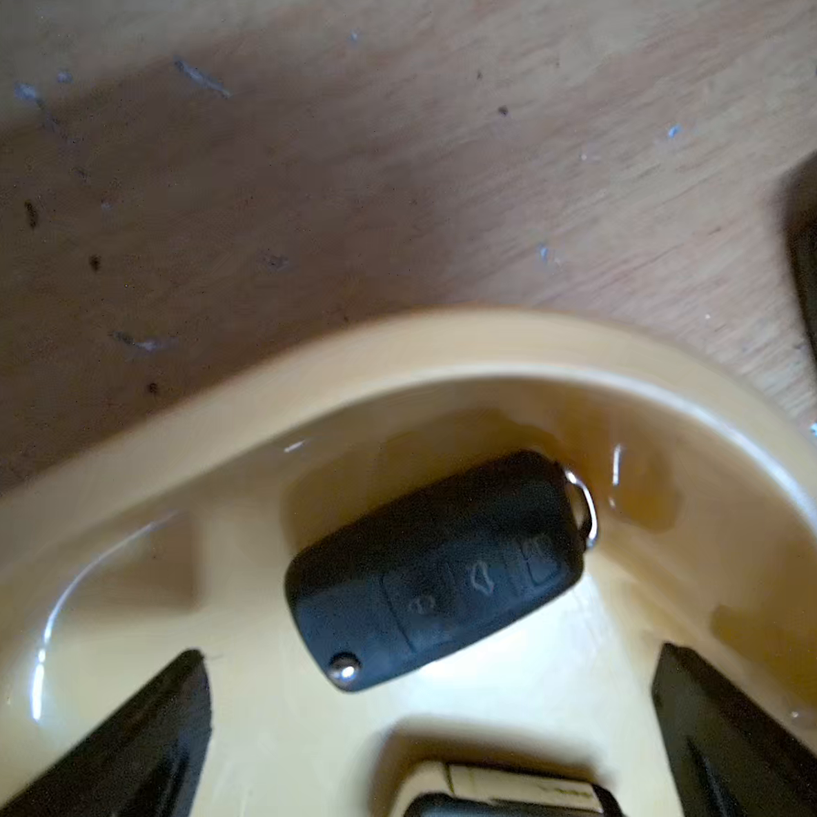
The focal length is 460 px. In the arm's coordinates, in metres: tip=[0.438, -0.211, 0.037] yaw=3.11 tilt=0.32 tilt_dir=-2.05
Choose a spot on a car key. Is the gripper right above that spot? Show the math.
Car key: pixel (454, 559)
Spot straight below the gripper: (425, 662)
Error right in the picture ≈ 0.006 m
Error up in the picture ≈ 0.022 m
Picture right, in the arm's axes = (cos(yaw), sin(yaw)) = (cos(3.11), sin(3.11)) = (-1.000, 0.032)
Picture up, in the arm's axes = (-sin(yaw), cos(yaw)) = (-0.032, -1.000)
Move = error right * picture right + error up * picture up = 0.006 * (-1.000, 0.032) + 0.022 * (-0.032, -1.000) = (-0.007, -0.022) m
Goal = tip + move = (0.438, -0.211) + (-0.007, -0.022) = (0.431, -0.233) m
Distance to move = sqrt((-0.007)^2 + (-0.022)^2) = 0.023 m
Lined up (within 0.02 m)? 0.023 >= 0.02, so no
